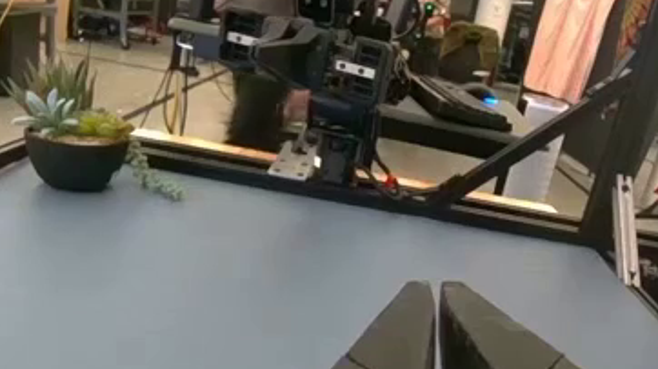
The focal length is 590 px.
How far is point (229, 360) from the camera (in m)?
0.404
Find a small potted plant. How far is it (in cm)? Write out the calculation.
Location: (80, 144)
Edges: (42, 177), (121, 118)
Size in pixels = √((121 - 42)² + (177 - 118)²) = 99 px
Actual size ≈ 9.9 cm
Depth = focal length · actual size / size in pixels = 590 · 9.9 / 99 = 59.0 cm
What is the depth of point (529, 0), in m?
4.968
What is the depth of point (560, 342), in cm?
52.5
